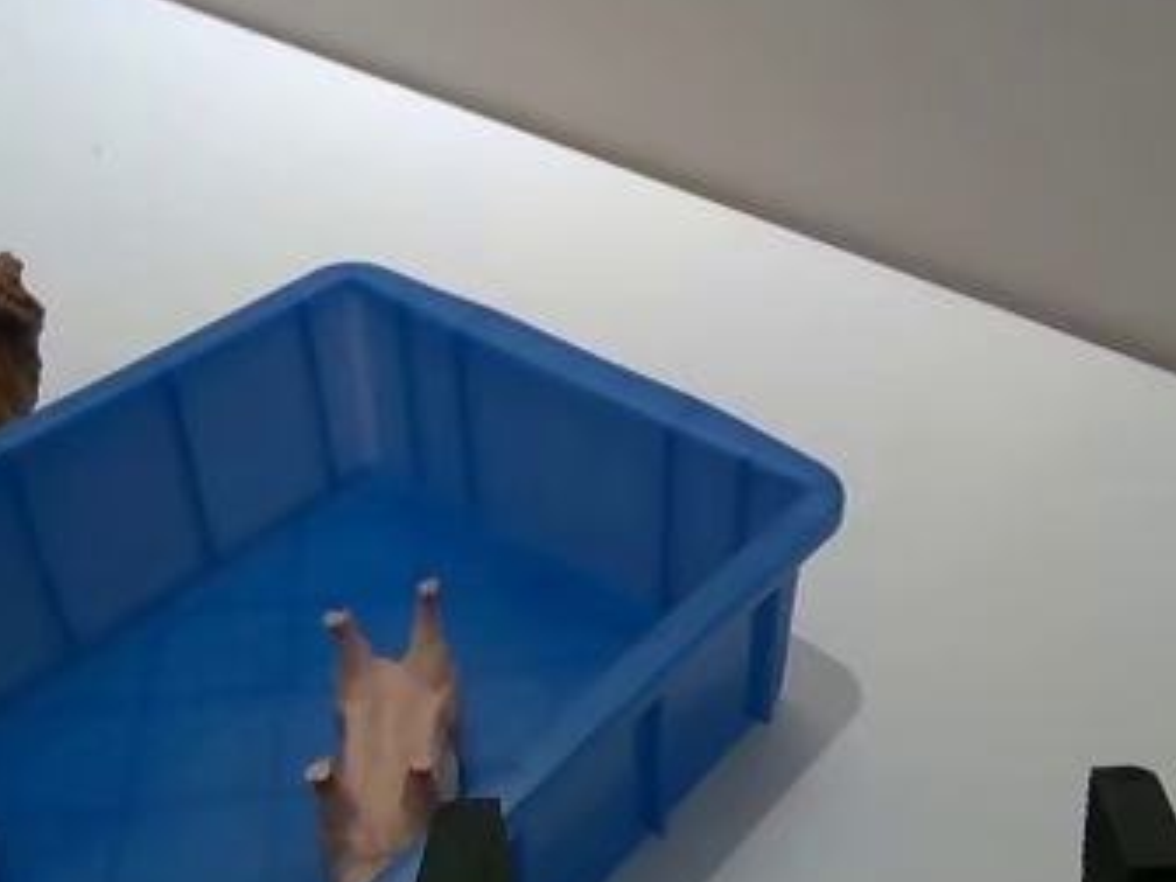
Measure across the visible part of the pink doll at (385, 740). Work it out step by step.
Actual size: about 3.0 cm
Endpoints: (334, 740), (460, 740)
Apparent size = 460 - 334 = 126 px
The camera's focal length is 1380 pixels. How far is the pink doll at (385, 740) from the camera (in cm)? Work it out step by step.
Distance = focal length * actual size / apparent size = 1380 * 3.0 / 126 = 32.9 cm
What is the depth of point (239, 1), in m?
0.732
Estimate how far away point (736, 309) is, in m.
0.542
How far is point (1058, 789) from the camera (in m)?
0.369
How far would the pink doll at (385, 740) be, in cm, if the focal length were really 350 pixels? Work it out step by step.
Distance = focal length * actual size / apparent size = 350 * 3.0 / 126 = 8.3 cm
